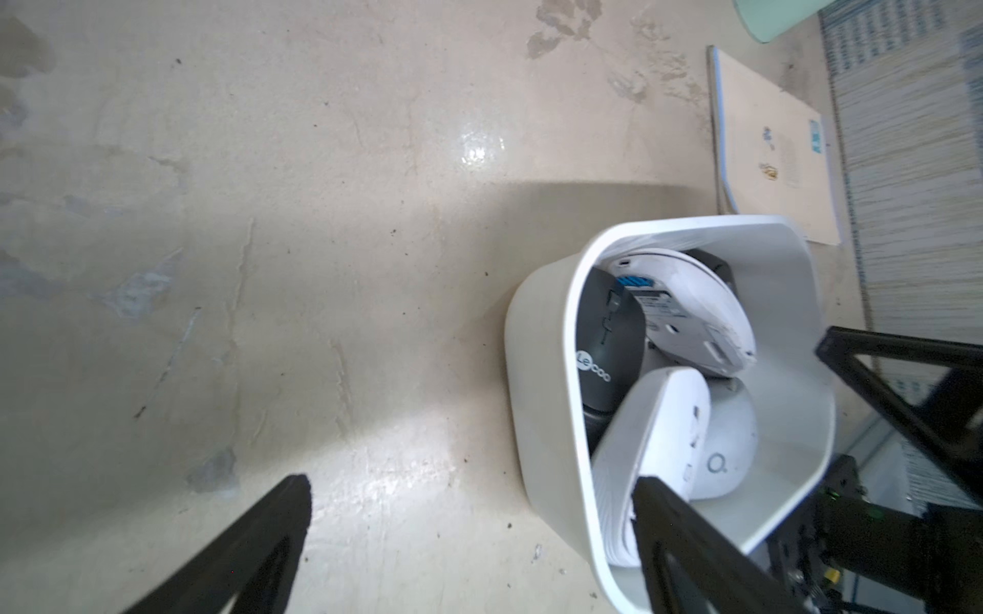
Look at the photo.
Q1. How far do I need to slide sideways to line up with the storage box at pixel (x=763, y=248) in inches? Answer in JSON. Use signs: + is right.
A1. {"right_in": 7.4}

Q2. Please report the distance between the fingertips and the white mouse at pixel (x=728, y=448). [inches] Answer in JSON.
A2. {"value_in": 7.6}

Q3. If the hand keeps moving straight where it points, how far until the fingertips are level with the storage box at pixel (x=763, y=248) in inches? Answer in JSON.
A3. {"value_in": 5.9}

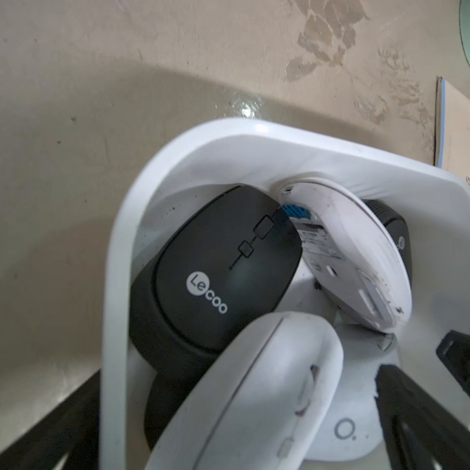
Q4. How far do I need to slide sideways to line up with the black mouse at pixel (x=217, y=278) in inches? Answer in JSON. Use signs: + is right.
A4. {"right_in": -0.6}

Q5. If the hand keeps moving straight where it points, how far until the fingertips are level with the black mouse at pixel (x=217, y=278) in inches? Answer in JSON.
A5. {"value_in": 1.2}

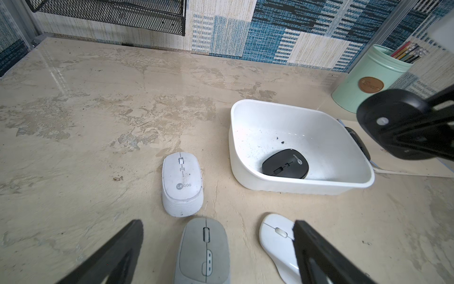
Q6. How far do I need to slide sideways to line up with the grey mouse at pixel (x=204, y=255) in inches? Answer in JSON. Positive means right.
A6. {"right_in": -0.7}

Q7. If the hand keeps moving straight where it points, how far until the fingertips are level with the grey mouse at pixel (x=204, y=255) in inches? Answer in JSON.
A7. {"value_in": 1.5}

